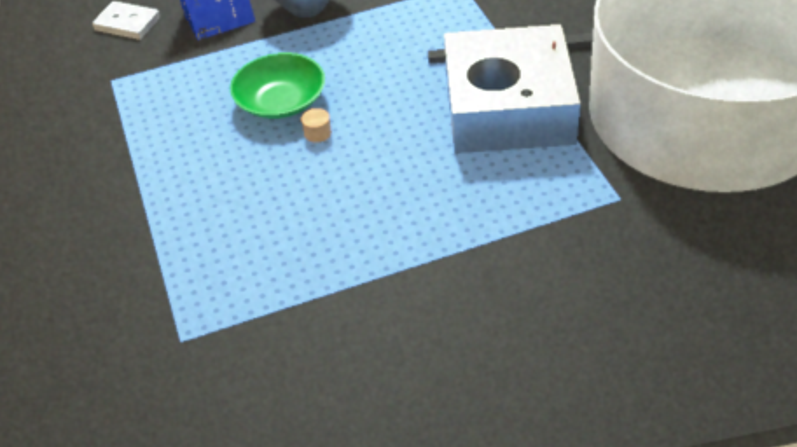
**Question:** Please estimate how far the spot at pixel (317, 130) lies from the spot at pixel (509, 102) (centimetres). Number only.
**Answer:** 19.6

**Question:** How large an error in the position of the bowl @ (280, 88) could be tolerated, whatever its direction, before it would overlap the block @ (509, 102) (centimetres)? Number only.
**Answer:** 12.8

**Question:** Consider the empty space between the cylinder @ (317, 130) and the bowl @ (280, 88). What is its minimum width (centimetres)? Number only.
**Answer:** 0.6

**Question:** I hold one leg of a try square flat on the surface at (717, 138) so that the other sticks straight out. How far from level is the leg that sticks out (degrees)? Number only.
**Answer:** 2

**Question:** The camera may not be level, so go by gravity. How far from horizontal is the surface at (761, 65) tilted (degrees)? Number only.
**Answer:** 0

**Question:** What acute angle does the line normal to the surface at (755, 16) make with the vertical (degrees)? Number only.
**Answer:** 88

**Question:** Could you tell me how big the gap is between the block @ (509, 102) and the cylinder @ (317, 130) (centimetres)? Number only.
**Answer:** 12.3

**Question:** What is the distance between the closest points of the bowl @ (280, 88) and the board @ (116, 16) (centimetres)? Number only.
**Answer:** 16.5

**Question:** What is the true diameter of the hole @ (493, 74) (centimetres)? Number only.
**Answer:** 5.5

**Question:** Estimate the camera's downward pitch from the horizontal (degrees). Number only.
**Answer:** 47

